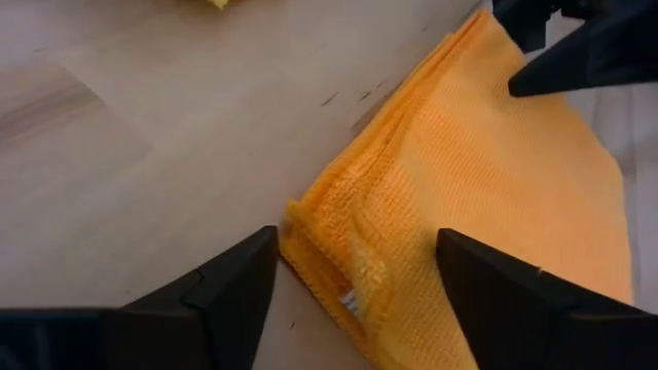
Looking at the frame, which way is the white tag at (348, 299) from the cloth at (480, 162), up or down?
down
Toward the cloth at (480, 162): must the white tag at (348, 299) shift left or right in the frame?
right
